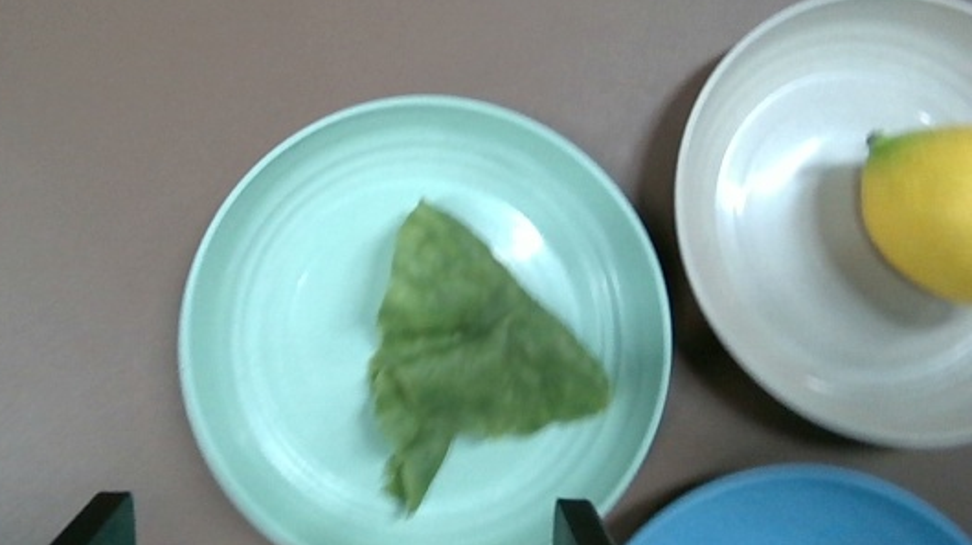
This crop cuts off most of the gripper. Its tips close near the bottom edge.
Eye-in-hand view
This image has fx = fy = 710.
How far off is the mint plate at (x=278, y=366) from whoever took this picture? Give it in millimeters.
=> 299 millimetres
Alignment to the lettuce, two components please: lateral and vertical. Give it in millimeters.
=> 46 millimetres to the right / 16 millimetres up
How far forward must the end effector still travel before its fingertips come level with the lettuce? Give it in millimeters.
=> 129 millimetres
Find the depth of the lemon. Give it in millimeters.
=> 280 millimetres
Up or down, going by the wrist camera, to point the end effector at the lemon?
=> up
